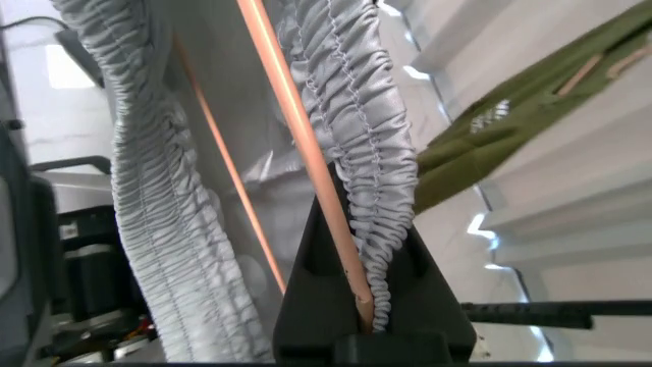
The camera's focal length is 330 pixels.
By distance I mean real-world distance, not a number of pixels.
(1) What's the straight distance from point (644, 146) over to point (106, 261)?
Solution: Around 147.1 centimeters
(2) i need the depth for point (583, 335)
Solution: Around 120.1 centimeters
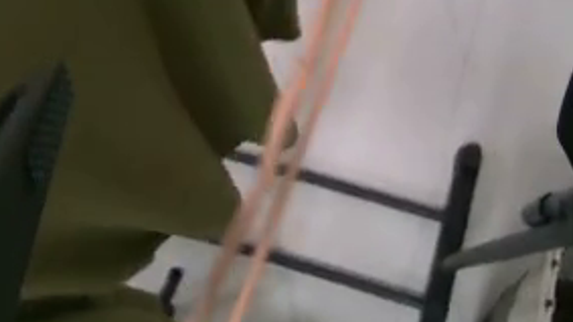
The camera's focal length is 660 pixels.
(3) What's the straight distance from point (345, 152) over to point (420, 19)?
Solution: Around 28.5 centimeters
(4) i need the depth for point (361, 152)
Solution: Around 114.6 centimeters
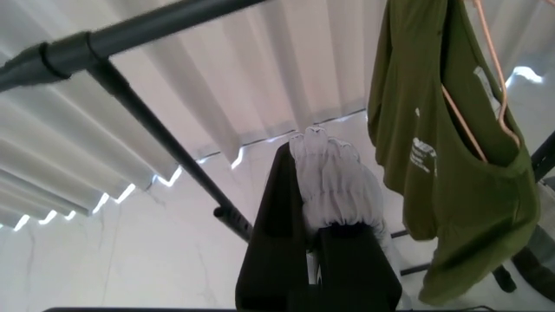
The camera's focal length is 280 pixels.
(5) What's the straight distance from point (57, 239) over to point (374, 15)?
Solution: Around 199.9 centimeters
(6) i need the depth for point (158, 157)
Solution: Around 151.8 centimeters
